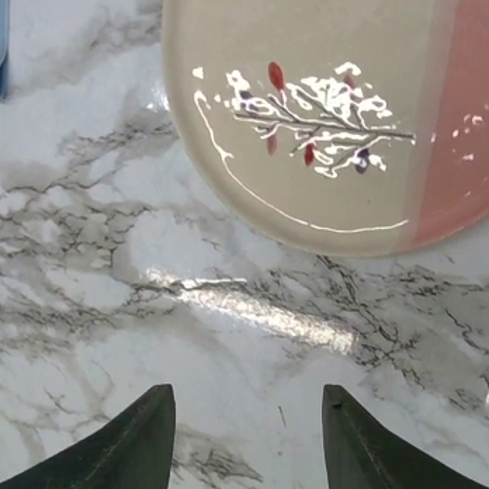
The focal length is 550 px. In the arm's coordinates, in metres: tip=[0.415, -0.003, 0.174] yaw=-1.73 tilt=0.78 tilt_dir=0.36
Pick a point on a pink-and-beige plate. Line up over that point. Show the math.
Pink-and-beige plate: pixel (364, 118)
Going straight down, the gripper lands at: (389, 303)
Error right in the picture ~ -0.011 m
Error up in the picture ~ 0.090 m
Picture right, in the arm's axes = (cos(yaw), sin(yaw)) = (cos(-1.73), sin(-1.73)) = (-0.159, -0.987)
Picture up, in the arm's axes = (-sin(yaw), cos(yaw)) = (0.987, -0.159)
Move = error right * picture right + error up * picture up = -0.011 * (-0.159, -0.987) + 0.090 * (0.987, -0.159) = (0.091, -0.003) m
New position = tip + move = (0.415, -0.003) + (0.091, -0.003) = (0.506, -0.006) m
Length of the move = sqrt(0.091**2 + (-0.003)**2) = 0.091 m
Lined up already (within 0.02 m)? 0.091 >= 0.02, so no
